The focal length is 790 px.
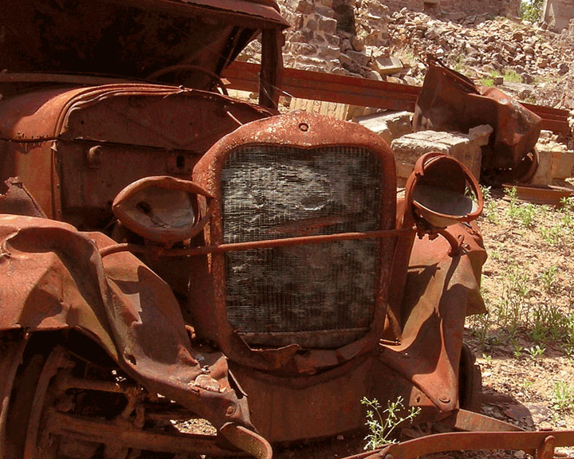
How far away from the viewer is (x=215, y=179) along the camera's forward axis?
9.71ft

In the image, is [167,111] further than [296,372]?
Yes

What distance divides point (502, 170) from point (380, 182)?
18.9 feet

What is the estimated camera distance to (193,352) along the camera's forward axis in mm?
2930

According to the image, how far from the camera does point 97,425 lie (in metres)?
2.72

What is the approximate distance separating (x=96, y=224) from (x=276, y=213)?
2.91ft

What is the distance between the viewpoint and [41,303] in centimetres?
246

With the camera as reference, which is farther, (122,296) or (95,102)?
(95,102)

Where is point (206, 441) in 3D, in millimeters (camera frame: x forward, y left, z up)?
(2888, 287, -758)

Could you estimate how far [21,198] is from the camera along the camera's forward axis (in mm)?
3141

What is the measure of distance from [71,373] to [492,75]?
15.1 m

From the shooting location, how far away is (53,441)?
8.99 feet

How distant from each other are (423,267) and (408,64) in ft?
32.4

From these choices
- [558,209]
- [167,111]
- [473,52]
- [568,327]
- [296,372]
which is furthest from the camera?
[473,52]

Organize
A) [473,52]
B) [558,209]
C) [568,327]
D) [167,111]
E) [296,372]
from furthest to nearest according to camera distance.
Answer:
1. [473,52]
2. [558,209]
3. [568,327]
4. [167,111]
5. [296,372]

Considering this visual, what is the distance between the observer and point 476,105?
8323 millimetres

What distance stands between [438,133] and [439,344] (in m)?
5.01

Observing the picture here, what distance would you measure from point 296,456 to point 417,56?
1449 centimetres

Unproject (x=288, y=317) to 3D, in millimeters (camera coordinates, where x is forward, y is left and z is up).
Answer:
(3090, -10, -341)

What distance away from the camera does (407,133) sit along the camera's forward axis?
28.3 feet

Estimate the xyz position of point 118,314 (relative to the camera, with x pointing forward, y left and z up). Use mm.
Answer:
(2660, 556, -279)

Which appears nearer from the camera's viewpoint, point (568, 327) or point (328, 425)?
point (328, 425)

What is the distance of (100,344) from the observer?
2.63 m
